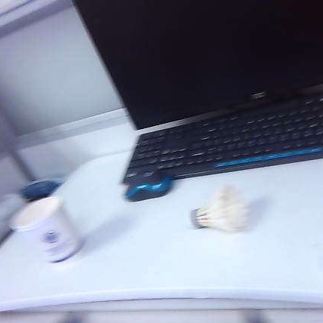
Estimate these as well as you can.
Operator: how far forward along the gripper's axis is the badminton at (220, 210) relative to the finger tips
1) 15.5 centimetres
2) 30.1 centimetres
Robot: 2
Operator: What's the sideways correction so the jaws line up with the badminton at (220, 210)?
1) right 2.9 centimetres
2) left 2.9 centimetres
Robot: 1
